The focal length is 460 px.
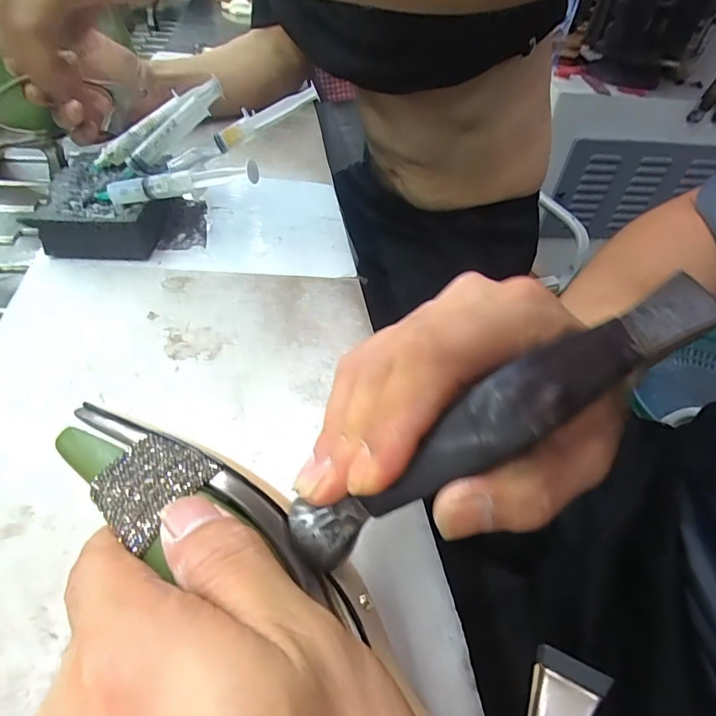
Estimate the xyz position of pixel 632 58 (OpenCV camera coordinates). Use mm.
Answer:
(706, -770, 1185)

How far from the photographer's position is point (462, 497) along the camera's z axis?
13.7 cm

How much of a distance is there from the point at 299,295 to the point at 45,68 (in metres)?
0.216

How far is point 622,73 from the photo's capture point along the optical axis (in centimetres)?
120.4

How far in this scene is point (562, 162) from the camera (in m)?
1.311

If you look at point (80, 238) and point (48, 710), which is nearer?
point (48, 710)

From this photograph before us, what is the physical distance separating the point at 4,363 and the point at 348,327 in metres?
0.252

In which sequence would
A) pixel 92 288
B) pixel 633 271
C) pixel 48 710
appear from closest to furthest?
1. pixel 48 710
2. pixel 633 271
3. pixel 92 288

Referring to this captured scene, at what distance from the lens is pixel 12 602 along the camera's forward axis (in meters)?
0.194

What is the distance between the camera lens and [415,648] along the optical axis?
0.194 m

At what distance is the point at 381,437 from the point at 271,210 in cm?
35.0

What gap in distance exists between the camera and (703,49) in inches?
47.73

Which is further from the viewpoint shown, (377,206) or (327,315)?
(377,206)

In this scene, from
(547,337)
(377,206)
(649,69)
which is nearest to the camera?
(547,337)

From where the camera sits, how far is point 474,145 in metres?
0.662

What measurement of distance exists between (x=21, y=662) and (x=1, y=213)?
1.640 feet

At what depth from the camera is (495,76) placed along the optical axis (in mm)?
579

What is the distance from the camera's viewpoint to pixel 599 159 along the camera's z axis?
132.8 cm

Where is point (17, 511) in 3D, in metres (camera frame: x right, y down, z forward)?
(-0.162, 0.073, 0.220)

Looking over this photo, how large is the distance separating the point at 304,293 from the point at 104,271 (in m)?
0.154

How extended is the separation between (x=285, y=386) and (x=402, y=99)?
18.65 inches

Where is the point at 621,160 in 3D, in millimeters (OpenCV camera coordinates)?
(773, -579, 1353)

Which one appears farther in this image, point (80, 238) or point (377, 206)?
point (377, 206)
